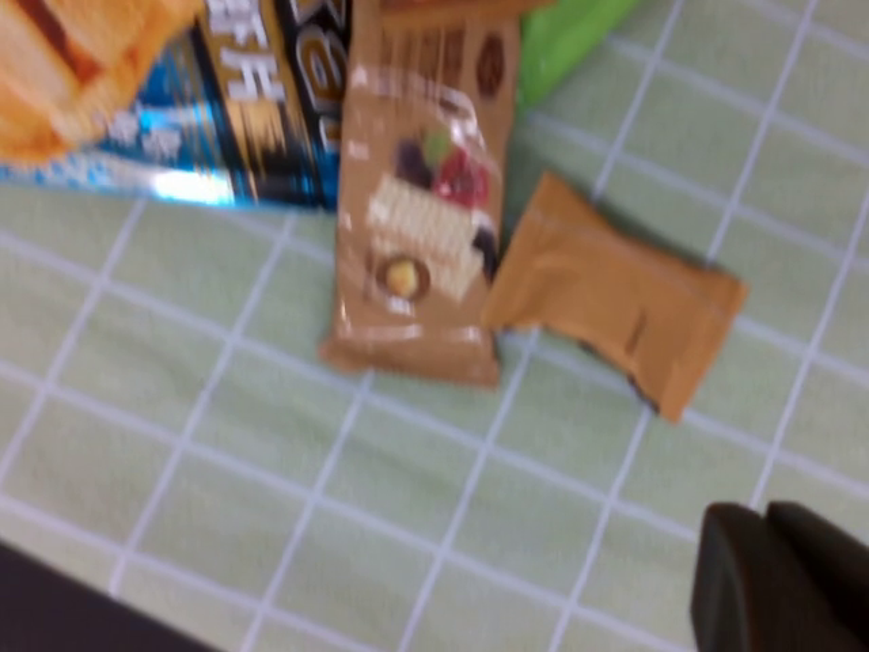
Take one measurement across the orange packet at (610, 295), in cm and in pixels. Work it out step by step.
Actual size ≈ 7.9 cm
Edges: (510, 243), (717, 352)
Apparent size = √((717 - 510)² + (352 - 243)²) = 234 px
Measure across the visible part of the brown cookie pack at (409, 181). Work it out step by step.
Actual size ≈ 5.2 cm
Edges: (340, 173), (503, 192)
Apparent size = √((503 - 340)² + (192 - 173)²) = 164 px
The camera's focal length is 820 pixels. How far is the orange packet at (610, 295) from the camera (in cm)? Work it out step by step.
Distance from the camera = focal length × actual size / apparent size = 820 × 7.9 / 234 = 27.7 cm
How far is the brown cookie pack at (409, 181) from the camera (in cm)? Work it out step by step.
Distance from the camera = focal length × actual size / apparent size = 820 × 5.2 / 164 = 26.0 cm
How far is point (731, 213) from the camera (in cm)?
29.7
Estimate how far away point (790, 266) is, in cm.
29.8
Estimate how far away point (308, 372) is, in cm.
27.4
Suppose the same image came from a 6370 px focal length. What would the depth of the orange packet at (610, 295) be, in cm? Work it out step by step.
Distance from the camera = focal length × actual size / apparent size = 6370 × 7.9 / 234 = 215.1 cm
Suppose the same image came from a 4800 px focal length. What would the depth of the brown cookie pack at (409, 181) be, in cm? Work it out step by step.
Distance from the camera = focal length × actual size / apparent size = 4800 × 5.2 / 164 = 152.2 cm
